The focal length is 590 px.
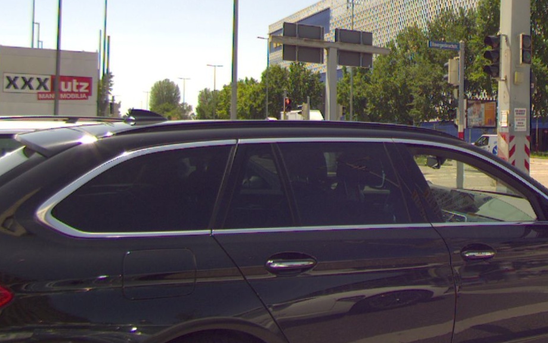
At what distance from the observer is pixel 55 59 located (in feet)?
116

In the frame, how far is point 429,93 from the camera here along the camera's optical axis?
69.1m

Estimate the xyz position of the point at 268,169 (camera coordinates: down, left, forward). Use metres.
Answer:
(-0.01, 0.02, 2.70)

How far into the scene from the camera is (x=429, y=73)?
67.1 metres

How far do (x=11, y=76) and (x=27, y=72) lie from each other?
2.50 feet

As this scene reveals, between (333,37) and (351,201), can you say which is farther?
(333,37)

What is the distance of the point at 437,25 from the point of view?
72.3 meters

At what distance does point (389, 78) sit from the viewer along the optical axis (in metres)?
77.7

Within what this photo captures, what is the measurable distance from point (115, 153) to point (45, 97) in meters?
35.4

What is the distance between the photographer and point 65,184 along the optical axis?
233 cm

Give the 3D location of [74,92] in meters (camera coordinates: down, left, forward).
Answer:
(-4.44, 11.25, 35.84)

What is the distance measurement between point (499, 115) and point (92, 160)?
9.87 meters

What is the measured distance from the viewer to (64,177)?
2333mm

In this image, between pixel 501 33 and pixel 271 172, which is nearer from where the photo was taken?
pixel 271 172

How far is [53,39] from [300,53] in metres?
11.9

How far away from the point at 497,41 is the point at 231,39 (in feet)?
47.0

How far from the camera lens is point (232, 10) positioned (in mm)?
23505

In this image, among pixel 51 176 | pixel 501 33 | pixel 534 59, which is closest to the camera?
pixel 51 176

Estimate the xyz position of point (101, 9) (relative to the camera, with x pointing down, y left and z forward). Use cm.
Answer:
(-1170, 1272, 4606)

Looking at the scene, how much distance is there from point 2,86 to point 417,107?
4902 cm

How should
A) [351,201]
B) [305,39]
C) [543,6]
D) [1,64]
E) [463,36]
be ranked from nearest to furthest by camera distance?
[351,201] < [305,39] < [1,64] < [543,6] < [463,36]

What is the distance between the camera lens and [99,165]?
7.75ft
